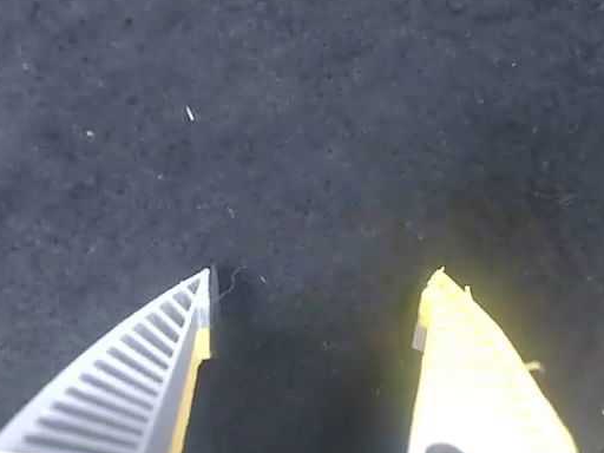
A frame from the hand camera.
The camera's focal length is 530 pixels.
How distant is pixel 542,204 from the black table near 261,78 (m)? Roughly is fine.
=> approx 0.08 m
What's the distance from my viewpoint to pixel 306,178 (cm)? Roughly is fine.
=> Pixel 306,178 sits about 13 cm away.
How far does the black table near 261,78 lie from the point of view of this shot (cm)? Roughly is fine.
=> That's 12 cm.
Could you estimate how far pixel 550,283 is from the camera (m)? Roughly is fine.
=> Close to 0.14 m.
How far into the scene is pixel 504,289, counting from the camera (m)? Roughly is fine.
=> Maybe 0.14 m.
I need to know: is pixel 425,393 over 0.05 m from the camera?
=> Yes.
